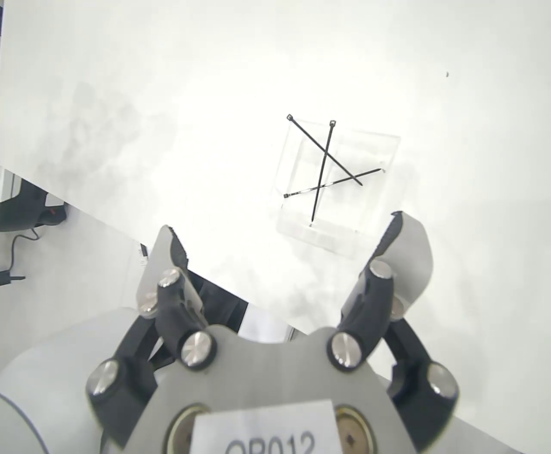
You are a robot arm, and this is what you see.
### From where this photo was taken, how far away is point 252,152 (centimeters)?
About 24.0 cm.

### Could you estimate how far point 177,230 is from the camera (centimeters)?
About 27.8 cm.

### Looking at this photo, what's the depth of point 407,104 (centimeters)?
About 18.5 cm.

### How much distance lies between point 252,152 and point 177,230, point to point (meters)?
About 0.158 m.

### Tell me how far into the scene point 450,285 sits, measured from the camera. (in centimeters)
About 17.6 cm.

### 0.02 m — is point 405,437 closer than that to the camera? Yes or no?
No.

